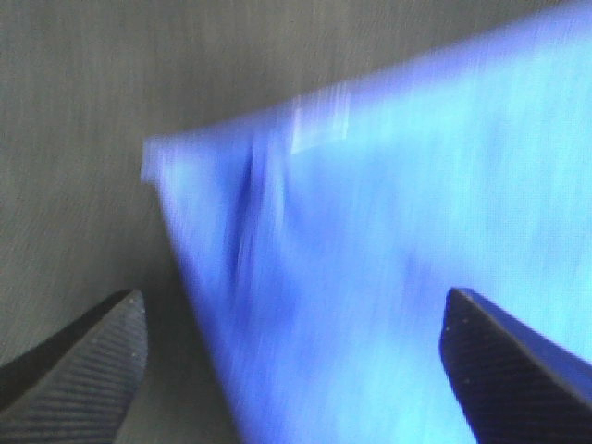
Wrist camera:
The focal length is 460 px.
(1) How far is the small white tag at [319, 129] from the tool's pointing line, up or down, in the wrist camera image? Use a full sentence.
Solution: To line the gripper up with the small white tag at [319, 129] in its own frame, it must move 3.4 cm up.
(2) How far apart are the jaw tips and the towel at [369, 277]? Tell me briefly.
Solution: The towel at [369, 277] lies roughly 6.7 cm from the fingertips.
(3) What forward distance along the approach axis separates the fingertips from the small white tag at [319, 129]? Use a full sentence.
Solution: The gripper's remaining advance to be level with the small white tag at [319, 129] is 8.6 cm.
(4) Lateral offset, tool tip to the small white tag at [319, 129]? Use a full sentence.
Solution: In the left-right direction, the small white tag at [319, 129] is displaced from the claw by 1.2 cm right.
